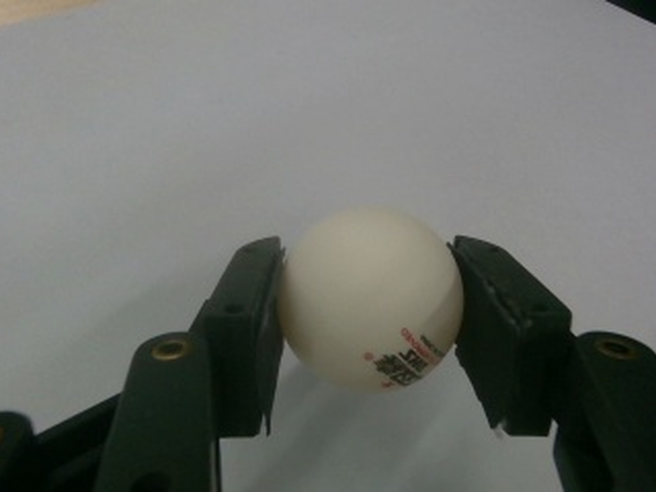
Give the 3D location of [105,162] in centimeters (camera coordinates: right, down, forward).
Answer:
(-8.6, -3.2, 17.1)

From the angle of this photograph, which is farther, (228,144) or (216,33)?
(216,33)

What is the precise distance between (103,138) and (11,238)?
0.054m

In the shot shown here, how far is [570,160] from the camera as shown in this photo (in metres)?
0.208

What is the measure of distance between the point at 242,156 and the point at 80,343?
9.2cm

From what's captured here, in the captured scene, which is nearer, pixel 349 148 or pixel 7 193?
pixel 7 193

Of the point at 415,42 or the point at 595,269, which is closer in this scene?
the point at 595,269

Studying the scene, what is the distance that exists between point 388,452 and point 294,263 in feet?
0.245

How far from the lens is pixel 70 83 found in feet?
0.637

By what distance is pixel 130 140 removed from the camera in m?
0.180

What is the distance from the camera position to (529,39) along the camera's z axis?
268 mm

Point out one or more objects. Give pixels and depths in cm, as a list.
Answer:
- worktop (95,154): 17.3 cm
- ping-pong ball (372,298): 6.9 cm

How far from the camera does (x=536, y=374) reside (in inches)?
2.73

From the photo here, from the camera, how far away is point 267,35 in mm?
234

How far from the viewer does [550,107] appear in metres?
0.230

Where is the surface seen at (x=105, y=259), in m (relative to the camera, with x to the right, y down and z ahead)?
(-0.075, 0.004, 0.148)

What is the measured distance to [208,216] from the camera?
0.537 feet

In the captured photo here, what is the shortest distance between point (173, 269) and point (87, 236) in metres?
0.033
